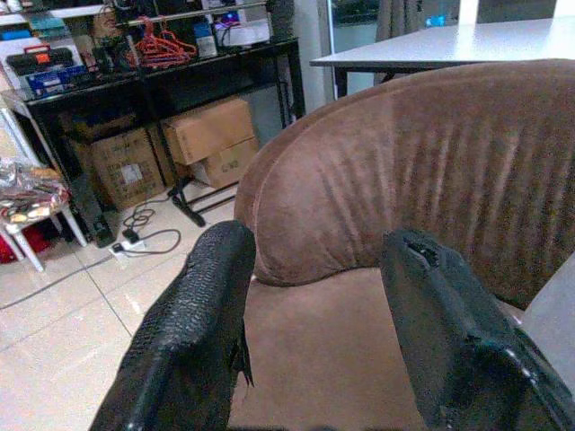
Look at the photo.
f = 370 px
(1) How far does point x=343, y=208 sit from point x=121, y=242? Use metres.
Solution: 1.263 m
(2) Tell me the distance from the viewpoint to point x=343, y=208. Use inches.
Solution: 28.2 in
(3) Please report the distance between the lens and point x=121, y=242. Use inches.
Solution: 64.0 in
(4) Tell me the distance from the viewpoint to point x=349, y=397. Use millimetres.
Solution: 497 mm
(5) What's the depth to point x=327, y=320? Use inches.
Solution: 24.8 in
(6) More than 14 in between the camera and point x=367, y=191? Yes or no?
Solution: yes
